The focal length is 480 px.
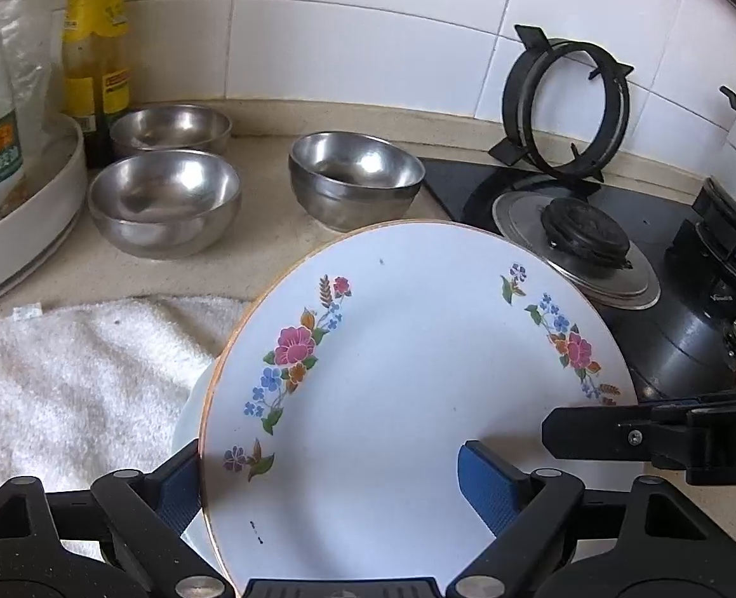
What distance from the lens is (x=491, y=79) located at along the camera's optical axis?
566 mm

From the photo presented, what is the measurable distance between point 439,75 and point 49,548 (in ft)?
1.986

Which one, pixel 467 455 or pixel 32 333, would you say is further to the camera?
pixel 32 333

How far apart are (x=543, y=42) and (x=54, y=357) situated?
0.588 meters

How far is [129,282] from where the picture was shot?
0.999ft

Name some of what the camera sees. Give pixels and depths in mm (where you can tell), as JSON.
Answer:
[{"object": "white towel", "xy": [77, 366], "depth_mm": 233}, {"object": "loose burner ring", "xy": [566, 98]}, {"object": "black gas stove", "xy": [591, 232], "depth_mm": 438}]

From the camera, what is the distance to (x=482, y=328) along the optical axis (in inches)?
6.56

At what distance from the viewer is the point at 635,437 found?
4.81 inches

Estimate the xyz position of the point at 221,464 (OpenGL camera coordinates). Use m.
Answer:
(-0.041, -0.046, -0.123)

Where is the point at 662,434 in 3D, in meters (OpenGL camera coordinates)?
(0.082, -0.036, -0.110)

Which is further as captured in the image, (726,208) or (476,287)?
(726,208)

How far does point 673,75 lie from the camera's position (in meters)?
0.617

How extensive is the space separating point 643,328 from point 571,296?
0.871 ft

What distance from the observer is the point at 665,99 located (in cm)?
64.9

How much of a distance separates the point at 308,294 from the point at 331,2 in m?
0.448

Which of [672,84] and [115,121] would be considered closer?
[115,121]

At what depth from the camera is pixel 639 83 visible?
24.35 inches

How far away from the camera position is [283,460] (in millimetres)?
133
